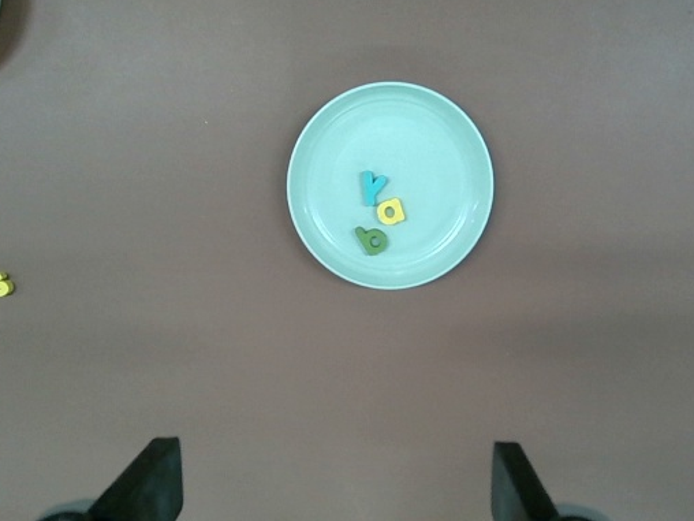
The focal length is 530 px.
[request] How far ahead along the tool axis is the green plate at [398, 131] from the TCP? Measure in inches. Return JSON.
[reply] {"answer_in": 14.5}
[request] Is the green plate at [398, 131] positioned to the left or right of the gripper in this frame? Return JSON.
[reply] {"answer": "right"}
